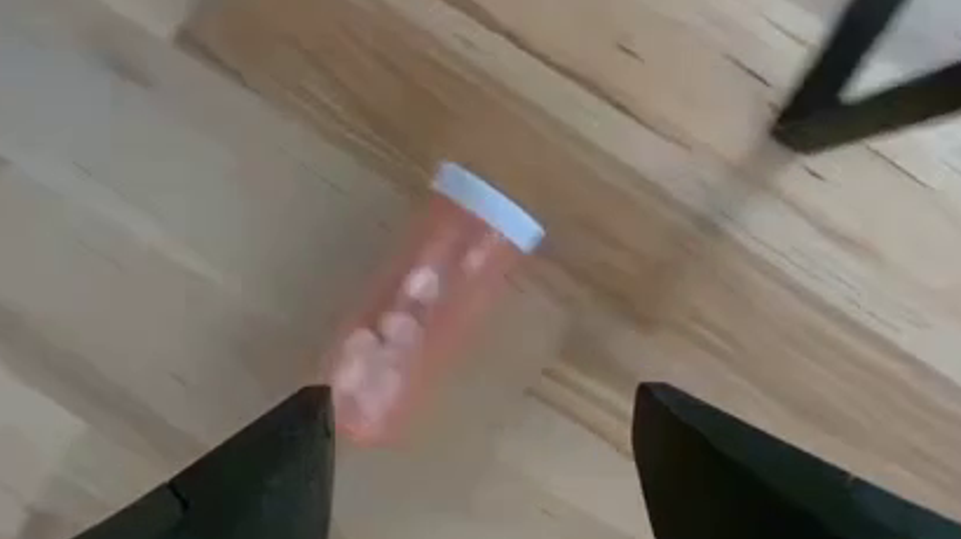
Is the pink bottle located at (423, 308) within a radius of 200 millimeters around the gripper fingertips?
Yes.
